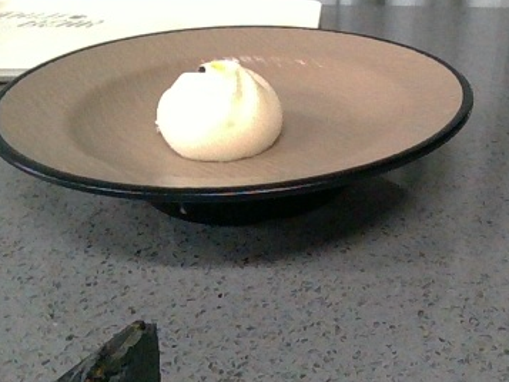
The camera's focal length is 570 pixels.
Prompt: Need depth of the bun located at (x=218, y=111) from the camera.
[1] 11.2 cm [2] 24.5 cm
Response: [2]

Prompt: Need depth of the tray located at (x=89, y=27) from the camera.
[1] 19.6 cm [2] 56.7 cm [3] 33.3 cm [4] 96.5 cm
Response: [2]

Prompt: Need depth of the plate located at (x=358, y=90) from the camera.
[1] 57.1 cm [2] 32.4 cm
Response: [2]

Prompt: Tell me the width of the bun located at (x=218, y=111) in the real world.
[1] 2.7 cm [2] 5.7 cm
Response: [2]

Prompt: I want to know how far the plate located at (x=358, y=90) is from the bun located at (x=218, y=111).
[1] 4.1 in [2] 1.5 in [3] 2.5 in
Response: [1]

